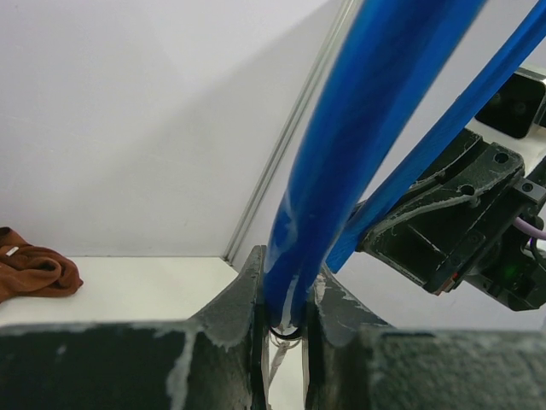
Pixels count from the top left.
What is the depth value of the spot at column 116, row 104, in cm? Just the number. 71.9
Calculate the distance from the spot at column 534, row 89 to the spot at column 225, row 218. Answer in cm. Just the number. 93.0
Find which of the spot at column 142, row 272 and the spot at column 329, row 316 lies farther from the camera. spot at column 142, row 272
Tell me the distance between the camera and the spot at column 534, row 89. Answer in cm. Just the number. 21.9
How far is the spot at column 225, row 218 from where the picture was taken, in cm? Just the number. 109.2
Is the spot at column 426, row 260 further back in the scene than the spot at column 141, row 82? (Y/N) N
